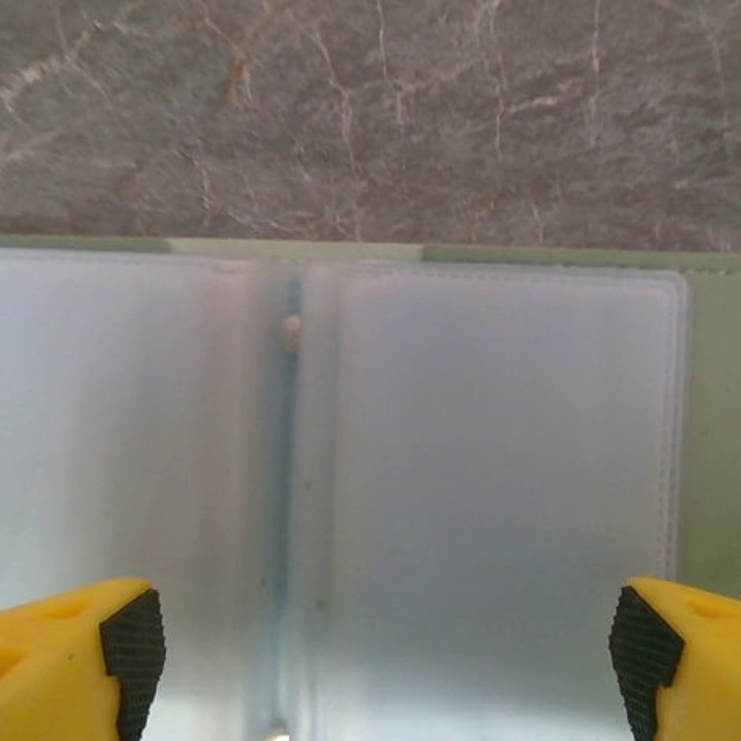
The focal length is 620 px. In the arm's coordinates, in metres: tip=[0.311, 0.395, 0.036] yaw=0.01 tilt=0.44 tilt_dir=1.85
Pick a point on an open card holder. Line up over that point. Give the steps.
Open card holder: at (331, 474)
Spot straight below the gripper: (392, 586)
Error right in the picture ≈ -0.011 m
Error up in the picture ≈ 0.017 m
Picture right, in the arm's axes = (cos(yaw), sin(yaw)) = (cos(0.01), sin(0.01)) = (1.000, 0.010)
Picture up, in the arm's axes = (-sin(yaw), cos(yaw)) = (-0.010, 1.000)
Move = error right × picture right + error up × picture up = -0.011 × (1.000, 0.010) + 0.017 × (-0.010, 1.000) = (-0.011, 0.017) m
Goal = tip + move = (0.311, 0.395) + (-0.011, 0.017) = (0.300, 0.412) m
Distance to move = √((-0.011)² + 0.017²) = 0.02025 m
Lined up to begin with (within 0.02 m)? 0.02025 ≥ 0.02, so no
